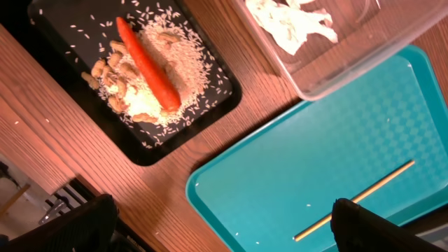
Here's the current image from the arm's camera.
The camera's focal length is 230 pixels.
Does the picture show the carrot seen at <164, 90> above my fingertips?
yes
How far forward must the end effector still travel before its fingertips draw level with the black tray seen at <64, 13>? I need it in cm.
25.5
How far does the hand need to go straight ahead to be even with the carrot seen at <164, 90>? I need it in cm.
21.3
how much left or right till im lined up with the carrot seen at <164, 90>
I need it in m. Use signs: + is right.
-0.078
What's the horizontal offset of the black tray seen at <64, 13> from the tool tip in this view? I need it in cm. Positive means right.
-20.7
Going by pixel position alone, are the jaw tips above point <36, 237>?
yes
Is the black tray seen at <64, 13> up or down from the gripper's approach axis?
up
